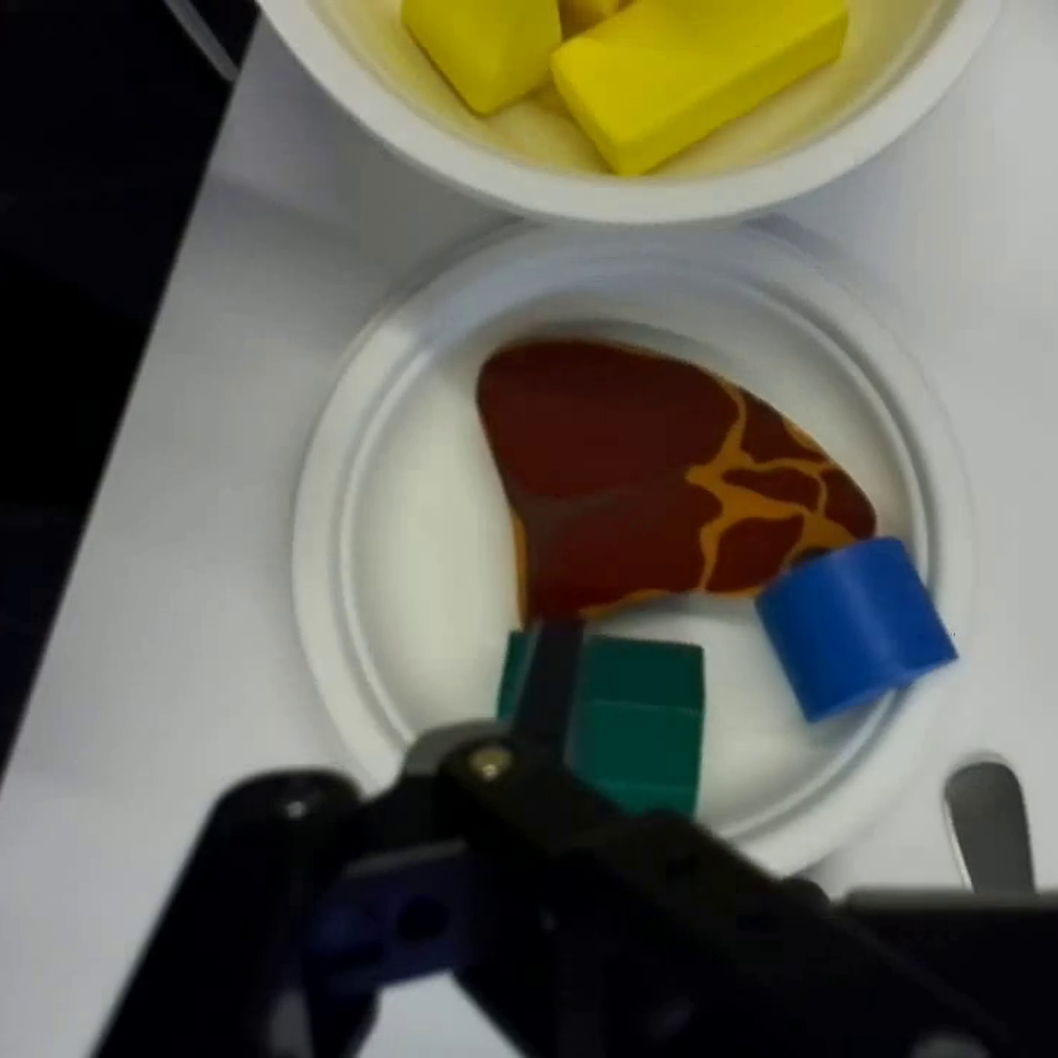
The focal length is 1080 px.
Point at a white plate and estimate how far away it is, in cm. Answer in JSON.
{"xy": [714, 296], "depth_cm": 24.6}
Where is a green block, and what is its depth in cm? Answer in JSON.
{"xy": [637, 736], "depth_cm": 20.8}
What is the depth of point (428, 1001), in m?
0.236
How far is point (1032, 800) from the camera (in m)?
0.249
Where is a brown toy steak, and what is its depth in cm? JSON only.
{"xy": [675, 490], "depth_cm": 23.4}
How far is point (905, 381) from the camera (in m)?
0.241
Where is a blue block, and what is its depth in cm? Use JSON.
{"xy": [845, 612], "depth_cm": 22.3}
